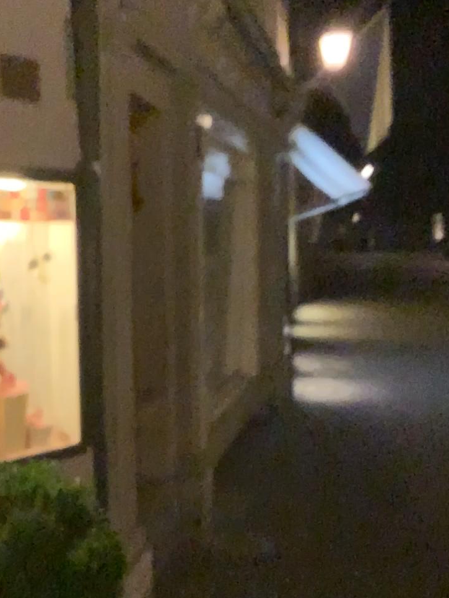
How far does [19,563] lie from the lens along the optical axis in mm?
2499

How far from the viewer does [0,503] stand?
2696 millimetres

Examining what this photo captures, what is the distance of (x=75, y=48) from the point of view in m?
3.49

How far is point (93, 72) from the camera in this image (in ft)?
11.7

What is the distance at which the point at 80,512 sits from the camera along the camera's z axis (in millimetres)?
2769
